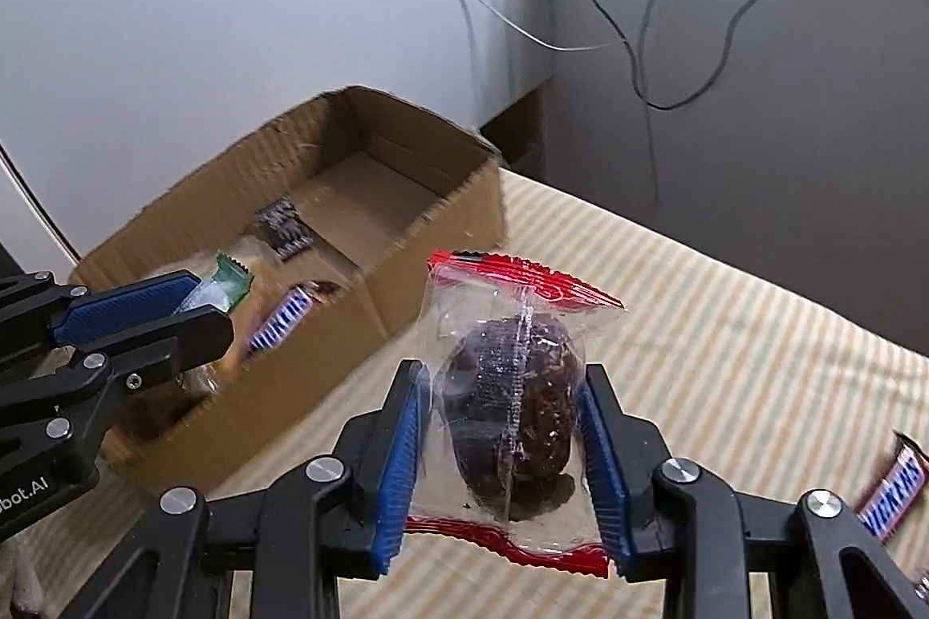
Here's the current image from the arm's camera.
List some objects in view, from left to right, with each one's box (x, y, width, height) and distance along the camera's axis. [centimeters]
- brown cardboard box: [75, 87, 430, 405]; 34.9 cm
- Snickers candy bar: [249, 281, 90, 74]; 26.0 cm
- black wrapped candy: [438, 314, 145, 207]; 9.9 cm

